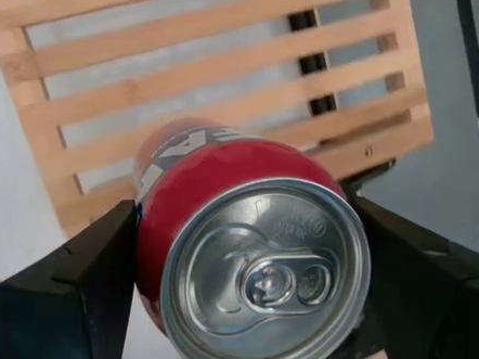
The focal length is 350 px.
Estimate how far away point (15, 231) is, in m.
0.348
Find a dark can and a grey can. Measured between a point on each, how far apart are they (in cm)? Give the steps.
Dark can: pixel (251, 252), depth ≈ 8.5 cm
Grey can: pixel (267, 272), depth ≈ 8.5 cm
Offset in the image plane ≈ 0.6 cm
Depth offset = 8.5 - 8.5 = 0.0 cm
Total distance = sqrt(offset in the image plane^2 + depth offset^2) = sqrt(0.6^2 + 0.0^2) = 0.6 cm
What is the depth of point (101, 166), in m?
0.200
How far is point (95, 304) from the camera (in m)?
0.065
